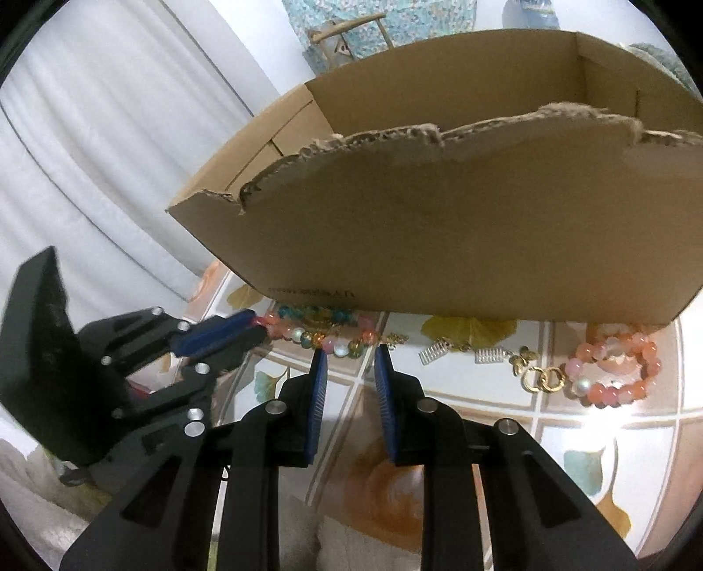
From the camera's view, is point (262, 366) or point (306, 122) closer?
point (262, 366)

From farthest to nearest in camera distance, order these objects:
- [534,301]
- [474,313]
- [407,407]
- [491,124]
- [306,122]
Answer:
[306,122] → [474,313] → [534,301] → [407,407] → [491,124]

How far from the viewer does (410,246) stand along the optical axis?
0.098 m

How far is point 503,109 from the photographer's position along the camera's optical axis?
0.663ft

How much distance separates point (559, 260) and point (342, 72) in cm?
28.1

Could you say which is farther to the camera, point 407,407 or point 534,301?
point 534,301

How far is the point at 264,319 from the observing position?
199 mm

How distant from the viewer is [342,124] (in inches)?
10.94

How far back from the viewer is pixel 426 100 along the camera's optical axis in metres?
0.226

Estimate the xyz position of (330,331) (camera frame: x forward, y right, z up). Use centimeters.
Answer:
(17.1, -1.1, -2.6)

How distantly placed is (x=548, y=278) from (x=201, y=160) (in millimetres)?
1494

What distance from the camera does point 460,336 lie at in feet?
0.433

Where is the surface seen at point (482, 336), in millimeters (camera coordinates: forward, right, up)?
(126, 69, -23)

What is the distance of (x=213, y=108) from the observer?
3.693 feet

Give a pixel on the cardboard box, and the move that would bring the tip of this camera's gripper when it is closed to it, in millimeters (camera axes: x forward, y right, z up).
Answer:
(461, 210), offset (-56, 33, 61)

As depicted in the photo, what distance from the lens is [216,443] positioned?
6.3 cm

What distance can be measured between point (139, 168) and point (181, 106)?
0.427 m
